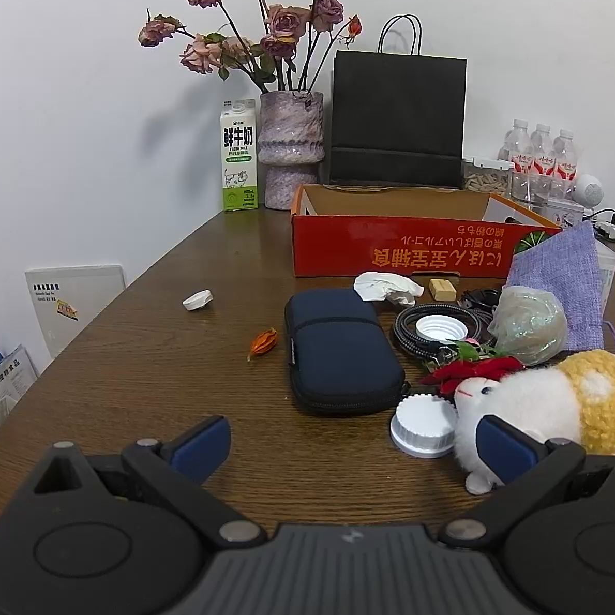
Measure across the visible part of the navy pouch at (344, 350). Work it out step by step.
Actual span ≈ 6.9 cm
Opposite edges: (287, 357), (391, 346)
Span in pixels = sqrt((391 - 287)^2 + (357 - 346)^2) = 105 px
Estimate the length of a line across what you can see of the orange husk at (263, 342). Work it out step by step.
Actual span ≈ 2.8 cm
Opposite edges: (248, 354), (276, 333)
Span in pixels = sqrt((276 - 248)^2 + (354 - 333)^2) = 35 px
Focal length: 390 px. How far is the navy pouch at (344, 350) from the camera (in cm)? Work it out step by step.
Depth = focal length * actual span / span in pixels = 390 * 6.9 / 105 = 25.6 cm
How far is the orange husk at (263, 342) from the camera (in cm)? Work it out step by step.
Depth = focal length * actual span / span in pixels = 390 * 2.8 / 35 = 31.2 cm
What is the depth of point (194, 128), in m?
0.753
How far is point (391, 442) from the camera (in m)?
0.218
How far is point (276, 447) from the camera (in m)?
0.212
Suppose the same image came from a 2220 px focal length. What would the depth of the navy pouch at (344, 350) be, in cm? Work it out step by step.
Depth = focal length * actual span / span in pixels = 2220 * 6.9 / 105 = 145.9 cm
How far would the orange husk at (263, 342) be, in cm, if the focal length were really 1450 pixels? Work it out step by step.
Depth = focal length * actual span / span in pixels = 1450 * 2.8 / 35 = 116.0 cm
